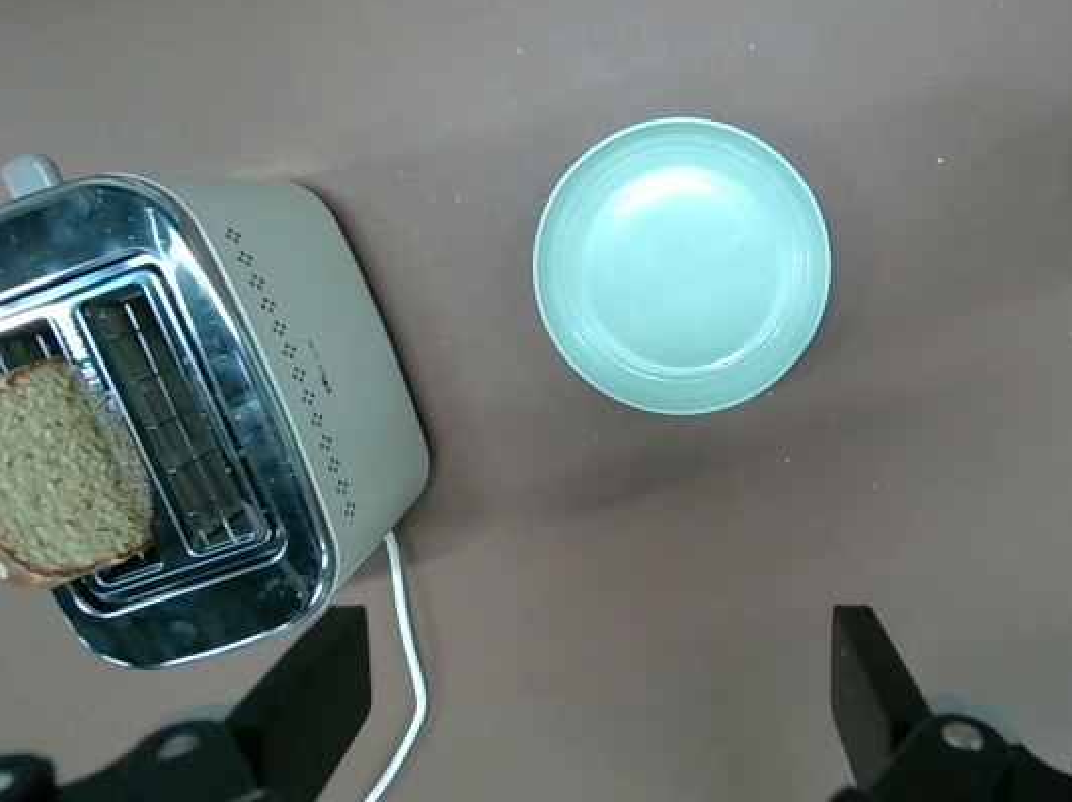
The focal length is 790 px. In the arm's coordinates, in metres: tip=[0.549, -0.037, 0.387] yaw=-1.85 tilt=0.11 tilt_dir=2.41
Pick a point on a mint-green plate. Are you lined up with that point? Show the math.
Mint-green plate: pixel (685, 266)
Going straight down, the gripper lands at: (665, 308)
Error right in the picture ≈ 0.015 m
Error up in the picture ≈ 0.029 m
Picture right, in the arm's axes = (cos(yaw), sin(yaw)) = (cos(-1.85), sin(-1.85)) = (-0.276, -0.961)
Picture up, in the arm's axes = (-sin(yaw), cos(yaw)) = (0.961, -0.276)
Move = error right · picture right + error up · picture up = 0.015 · (-0.276, -0.961) + 0.029 · (0.961, -0.276) = (0.024, -0.022) m
New position = tip + move = (0.549, -0.037) + (0.024, -0.022) = (0.573, -0.059) m
Length of the move = √(0.024² + (-0.022)²) = 0.033 m
Lined up (within 0.02 m)? 0.033 ≥ 0.02, so no
